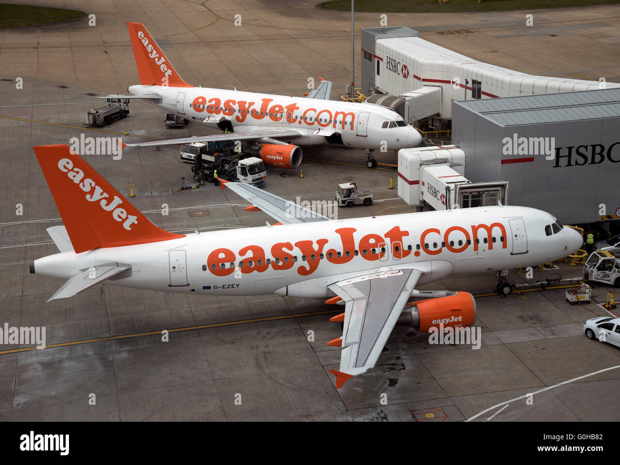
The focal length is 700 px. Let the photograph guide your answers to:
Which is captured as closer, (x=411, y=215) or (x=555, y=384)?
(x=555, y=384)

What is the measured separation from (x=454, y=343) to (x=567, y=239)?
977 cm

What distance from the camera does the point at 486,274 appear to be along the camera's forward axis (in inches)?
1651

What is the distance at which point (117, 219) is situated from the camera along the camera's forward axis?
112 ft

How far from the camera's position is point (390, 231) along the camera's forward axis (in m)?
36.8

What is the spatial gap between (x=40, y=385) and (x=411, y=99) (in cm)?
4136

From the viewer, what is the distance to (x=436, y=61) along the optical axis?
210ft

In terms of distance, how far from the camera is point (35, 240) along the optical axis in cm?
4744

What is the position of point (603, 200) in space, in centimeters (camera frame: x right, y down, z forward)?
(1820, -199, 4346)

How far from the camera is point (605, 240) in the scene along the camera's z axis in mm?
43681

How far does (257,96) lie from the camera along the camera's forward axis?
63.1 meters

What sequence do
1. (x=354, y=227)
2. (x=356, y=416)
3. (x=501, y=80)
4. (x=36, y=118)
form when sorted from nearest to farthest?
(x=356, y=416) < (x=354, y=227) < (x=501, y=80) < (x=36, y=118)

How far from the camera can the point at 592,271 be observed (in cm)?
3965

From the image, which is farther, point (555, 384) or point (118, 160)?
point (118, 160)

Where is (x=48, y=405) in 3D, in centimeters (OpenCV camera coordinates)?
(-1144, 760, 3073)

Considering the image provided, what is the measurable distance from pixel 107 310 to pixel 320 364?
13154 mm

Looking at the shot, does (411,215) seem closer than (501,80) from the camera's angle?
Yes

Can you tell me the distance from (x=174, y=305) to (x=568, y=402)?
21105mm

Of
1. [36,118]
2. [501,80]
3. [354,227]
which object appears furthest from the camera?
[36,118]

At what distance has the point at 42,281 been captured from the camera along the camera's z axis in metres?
42.1

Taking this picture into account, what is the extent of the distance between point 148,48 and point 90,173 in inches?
1430
